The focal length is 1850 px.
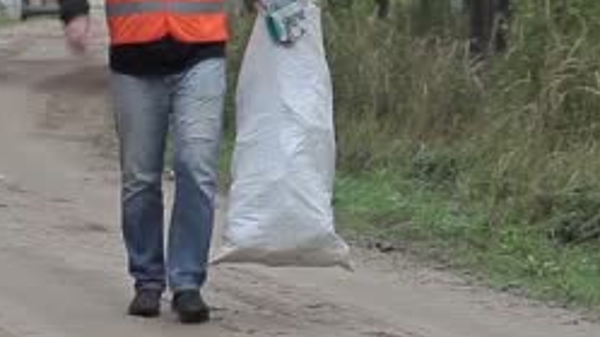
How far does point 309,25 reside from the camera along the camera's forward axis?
8.06m

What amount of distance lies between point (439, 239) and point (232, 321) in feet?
10.8

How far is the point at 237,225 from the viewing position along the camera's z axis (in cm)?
787

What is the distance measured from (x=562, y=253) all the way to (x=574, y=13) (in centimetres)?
435

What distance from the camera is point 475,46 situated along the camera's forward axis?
18.8 metres

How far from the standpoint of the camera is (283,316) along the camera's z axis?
8032 mm

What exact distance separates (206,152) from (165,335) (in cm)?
83

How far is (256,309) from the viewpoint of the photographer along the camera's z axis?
26.9 ft

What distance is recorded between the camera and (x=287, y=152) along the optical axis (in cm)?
791

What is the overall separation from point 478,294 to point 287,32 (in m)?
1.88

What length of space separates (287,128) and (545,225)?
3714 mm

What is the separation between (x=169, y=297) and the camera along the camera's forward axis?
328 inches

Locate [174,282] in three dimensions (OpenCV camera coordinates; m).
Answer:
(-0.52, 0.48, 7.87)

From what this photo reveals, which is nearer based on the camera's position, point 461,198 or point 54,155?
point 461,198

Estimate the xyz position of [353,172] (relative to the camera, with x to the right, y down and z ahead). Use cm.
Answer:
(41, 3, 1427)

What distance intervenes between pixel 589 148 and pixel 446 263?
2637mm

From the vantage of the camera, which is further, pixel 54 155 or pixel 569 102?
pixel 54 155

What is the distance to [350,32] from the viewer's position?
17.1 metres

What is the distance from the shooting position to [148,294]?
25.9ft

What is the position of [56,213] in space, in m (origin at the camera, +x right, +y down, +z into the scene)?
(-1.50, 0.27, 11.64)
